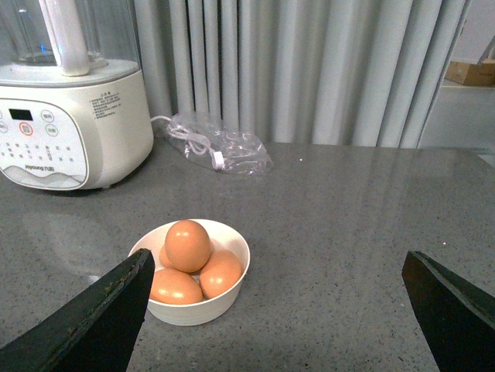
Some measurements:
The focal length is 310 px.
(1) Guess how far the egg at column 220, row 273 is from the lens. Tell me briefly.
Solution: It's 288 mm away.
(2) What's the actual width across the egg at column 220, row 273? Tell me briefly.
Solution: Approximately 45 mm.
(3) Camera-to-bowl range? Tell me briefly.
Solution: Depth: 266 mm.
